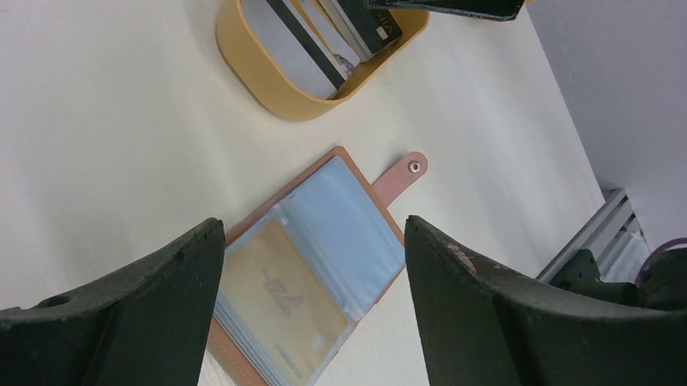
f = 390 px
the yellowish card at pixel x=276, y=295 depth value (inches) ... 8.8
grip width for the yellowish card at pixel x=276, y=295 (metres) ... 0.053
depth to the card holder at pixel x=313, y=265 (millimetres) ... 245
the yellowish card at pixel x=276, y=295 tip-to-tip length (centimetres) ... 8.5
